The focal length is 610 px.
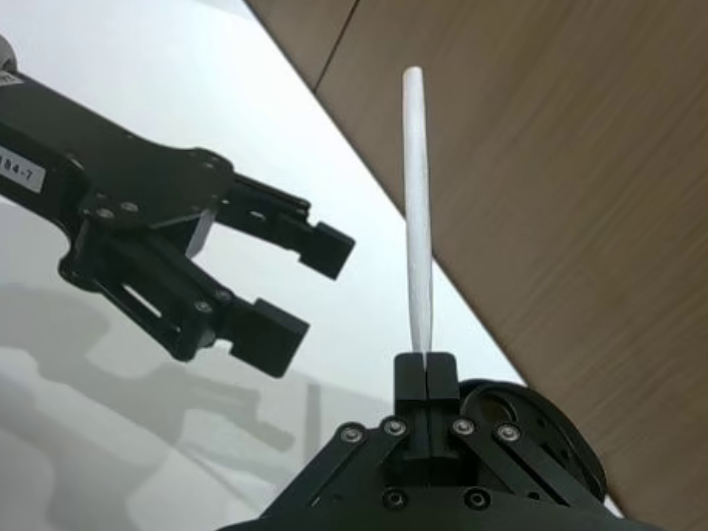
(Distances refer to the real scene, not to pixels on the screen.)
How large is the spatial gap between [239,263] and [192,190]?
20.4 cm

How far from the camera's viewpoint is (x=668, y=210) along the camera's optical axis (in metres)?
0.370

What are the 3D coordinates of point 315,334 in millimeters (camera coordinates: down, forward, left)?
(45, 404, 25)

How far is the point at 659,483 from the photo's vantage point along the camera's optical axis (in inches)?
15.51

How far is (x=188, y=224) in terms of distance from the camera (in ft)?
0.667

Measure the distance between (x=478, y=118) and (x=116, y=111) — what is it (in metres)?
0.285

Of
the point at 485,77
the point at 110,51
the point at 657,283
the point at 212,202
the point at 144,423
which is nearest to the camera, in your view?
the point at 212,202

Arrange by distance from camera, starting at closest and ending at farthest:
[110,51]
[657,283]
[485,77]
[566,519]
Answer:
[566,519] < [657,283] < [485,77] < [110,51]

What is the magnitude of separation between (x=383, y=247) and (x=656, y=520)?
0.908 ft

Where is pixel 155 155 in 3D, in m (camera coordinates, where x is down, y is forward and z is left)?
(-0.040, 0.223, 0.072)

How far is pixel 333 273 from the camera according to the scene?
26.7 cm

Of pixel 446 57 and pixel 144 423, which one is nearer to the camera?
pixel 144 423

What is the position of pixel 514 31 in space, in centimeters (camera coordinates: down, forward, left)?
(-17.7, 44.4, -12.1)

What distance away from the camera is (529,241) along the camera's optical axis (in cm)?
45.4

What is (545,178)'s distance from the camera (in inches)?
17.20

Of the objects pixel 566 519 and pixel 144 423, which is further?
pixel 144 423

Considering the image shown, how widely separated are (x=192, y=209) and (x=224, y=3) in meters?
0.572

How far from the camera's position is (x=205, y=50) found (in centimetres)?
60.3

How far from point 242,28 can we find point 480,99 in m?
0.324

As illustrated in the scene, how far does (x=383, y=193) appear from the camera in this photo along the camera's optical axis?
22.18 inches

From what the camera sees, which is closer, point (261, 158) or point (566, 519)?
point (566, 519)

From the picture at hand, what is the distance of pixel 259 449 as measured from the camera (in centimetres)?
33.0

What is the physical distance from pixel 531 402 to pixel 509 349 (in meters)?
0.206
